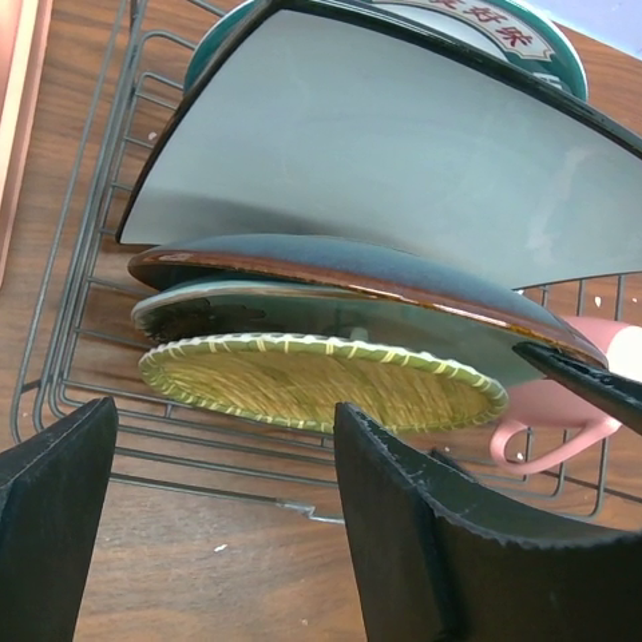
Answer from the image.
The pink mug lies roughly 28.3 centimetres from the fingertips.
Distance from the claw tips to the rack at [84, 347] is estimated at 19.2 centimetres.
